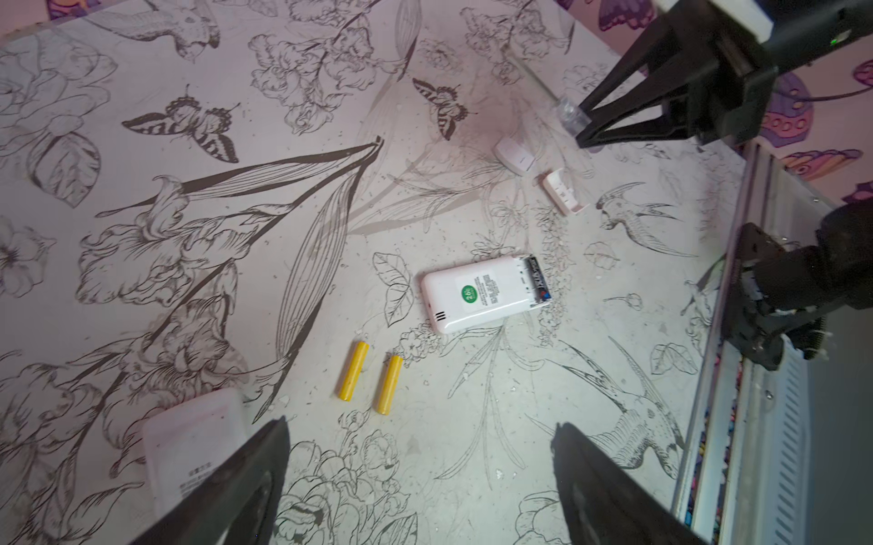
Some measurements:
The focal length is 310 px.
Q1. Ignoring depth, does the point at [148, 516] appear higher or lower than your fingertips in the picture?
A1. In the picture, the point at [148, 516] appears lower than the fingertips.

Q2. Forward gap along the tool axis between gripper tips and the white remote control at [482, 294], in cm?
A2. The white remote control at [482, 294] is 18.1 cm ahead.

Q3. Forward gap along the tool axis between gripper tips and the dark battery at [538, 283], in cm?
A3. The dark battery at [538, 283] is 20.6 cm ahead.

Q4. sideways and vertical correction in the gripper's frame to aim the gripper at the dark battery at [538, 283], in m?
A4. The alignment correction needed for the dark battery at [538, 283] in the gripper's own frame is 0.123 m to the right and 0.065 m down.

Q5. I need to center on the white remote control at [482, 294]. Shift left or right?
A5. That's right.

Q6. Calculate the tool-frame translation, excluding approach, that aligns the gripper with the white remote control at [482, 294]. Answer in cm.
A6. The alignment correction needed for the white remote control at [482, 294] in the gripper's frame is 6.1 cm to the right and 6.2 cm down.

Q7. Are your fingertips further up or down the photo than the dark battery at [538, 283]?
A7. The fingertips are further down in the photo.

